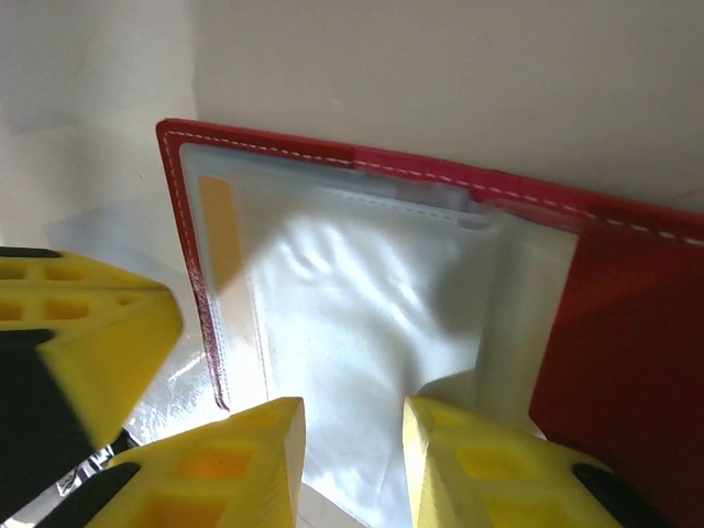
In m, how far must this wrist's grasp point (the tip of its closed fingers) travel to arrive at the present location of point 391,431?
0.014

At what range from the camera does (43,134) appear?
0.553 ft

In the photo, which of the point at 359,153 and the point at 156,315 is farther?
the point at 156,315

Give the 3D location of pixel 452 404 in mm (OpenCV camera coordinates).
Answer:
(21, 29, 88)

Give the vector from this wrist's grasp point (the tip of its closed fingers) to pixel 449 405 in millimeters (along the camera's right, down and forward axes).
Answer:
(18, -6, -10)

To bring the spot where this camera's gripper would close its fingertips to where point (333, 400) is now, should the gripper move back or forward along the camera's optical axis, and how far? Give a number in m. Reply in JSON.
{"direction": "forward", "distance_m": 0.018}

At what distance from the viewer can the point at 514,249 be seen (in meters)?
0.069

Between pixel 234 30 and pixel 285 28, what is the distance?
0.015 meters

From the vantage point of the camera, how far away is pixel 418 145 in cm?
7.6

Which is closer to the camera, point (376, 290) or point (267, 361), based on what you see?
point (376, 290)

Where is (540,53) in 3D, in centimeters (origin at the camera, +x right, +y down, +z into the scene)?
(2.7, -2.9, 6.0)

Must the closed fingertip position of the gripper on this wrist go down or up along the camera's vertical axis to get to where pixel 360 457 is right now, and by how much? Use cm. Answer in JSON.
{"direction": "down", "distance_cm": 1.8}

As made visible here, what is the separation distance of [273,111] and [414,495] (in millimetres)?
84

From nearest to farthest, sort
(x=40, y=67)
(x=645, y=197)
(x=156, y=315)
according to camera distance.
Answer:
(x=645, y=197) → (x=156, y=315) → (x=40, y=67)

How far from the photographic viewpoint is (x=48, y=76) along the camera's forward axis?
0.147 meters

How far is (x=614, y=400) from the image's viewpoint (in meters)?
0.069

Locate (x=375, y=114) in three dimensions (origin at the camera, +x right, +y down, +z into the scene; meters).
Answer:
(0.005, -0.027, 0.079)

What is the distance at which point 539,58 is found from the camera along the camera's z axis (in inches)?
2.37

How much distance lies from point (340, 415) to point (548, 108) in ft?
0.281

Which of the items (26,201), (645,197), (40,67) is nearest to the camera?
(645,197)

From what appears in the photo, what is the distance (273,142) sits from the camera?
0.093m

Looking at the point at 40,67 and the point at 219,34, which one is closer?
the point at 219,34

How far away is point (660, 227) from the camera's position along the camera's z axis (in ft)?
0.188

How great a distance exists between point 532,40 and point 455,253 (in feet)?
0.108

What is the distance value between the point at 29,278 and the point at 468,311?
0.378ft

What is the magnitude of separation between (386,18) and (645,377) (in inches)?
2.75

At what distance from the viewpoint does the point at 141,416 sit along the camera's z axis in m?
0.248
